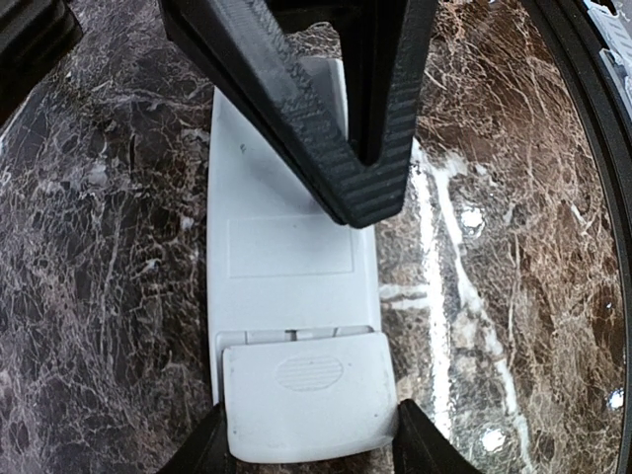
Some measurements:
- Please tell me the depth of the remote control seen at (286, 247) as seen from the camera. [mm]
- 103 mm
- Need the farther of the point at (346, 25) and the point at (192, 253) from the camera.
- The point at (192, 253)
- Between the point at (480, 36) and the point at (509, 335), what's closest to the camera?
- The point at (509, 335)
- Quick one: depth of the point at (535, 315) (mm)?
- 115 mm
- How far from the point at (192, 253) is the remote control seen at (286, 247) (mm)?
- 41 mm
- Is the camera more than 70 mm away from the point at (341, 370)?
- Yes
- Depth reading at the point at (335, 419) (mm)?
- 84 mm
